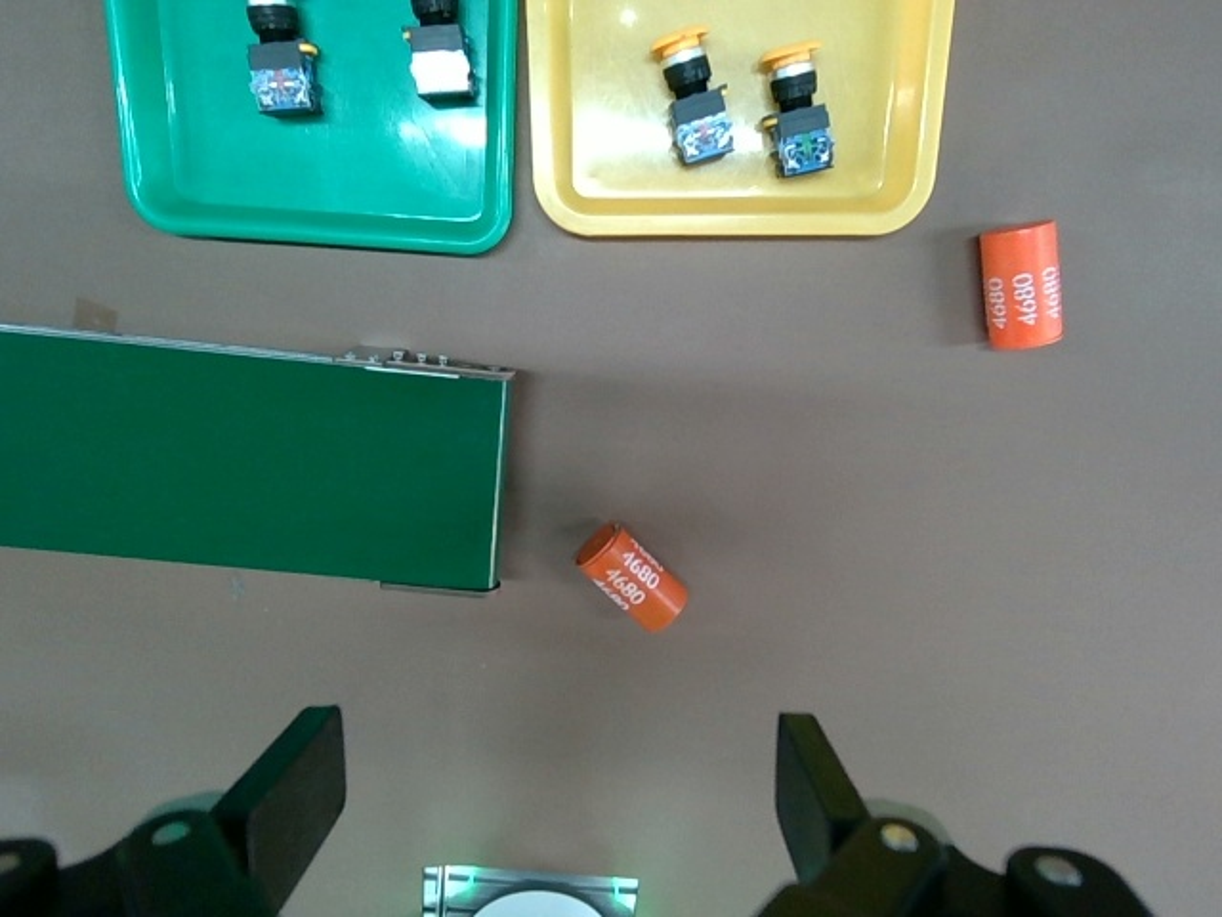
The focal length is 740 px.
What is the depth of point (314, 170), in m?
0.501
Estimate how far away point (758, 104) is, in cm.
49.5
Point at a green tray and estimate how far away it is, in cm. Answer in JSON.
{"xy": [316, 213], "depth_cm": 50.5}
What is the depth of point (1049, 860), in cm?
9.7
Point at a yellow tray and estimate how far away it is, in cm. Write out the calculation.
Pixel: (736, 209)
Endpoints: (533, 119), (942, 119)
Size in the image = 942 − 533 = 409 px
Physical size ≈ 26.5 cm
Distance from the camera = focal length × physical size / size in the image = 740 × 26.5 / 409 = 47.9 cm
